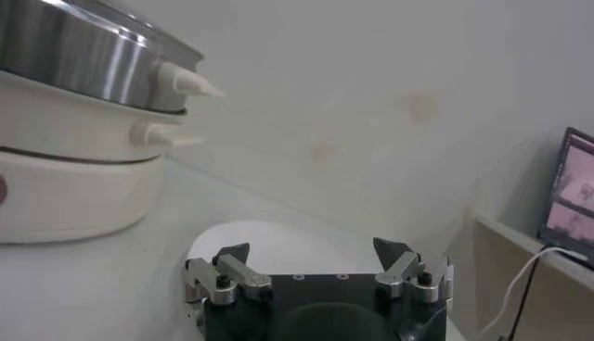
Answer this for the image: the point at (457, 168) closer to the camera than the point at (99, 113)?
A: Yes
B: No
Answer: B
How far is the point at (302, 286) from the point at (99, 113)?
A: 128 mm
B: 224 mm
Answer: B
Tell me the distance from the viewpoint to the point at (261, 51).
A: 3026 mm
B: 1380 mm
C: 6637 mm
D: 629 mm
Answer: D
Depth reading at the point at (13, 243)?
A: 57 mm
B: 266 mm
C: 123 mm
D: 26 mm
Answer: B
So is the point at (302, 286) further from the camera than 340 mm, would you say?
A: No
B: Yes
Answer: A
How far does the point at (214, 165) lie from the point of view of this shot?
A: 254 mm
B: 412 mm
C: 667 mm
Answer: C
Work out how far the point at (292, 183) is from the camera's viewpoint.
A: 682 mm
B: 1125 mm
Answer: A
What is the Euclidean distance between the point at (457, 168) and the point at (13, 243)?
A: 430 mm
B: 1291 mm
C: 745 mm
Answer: C
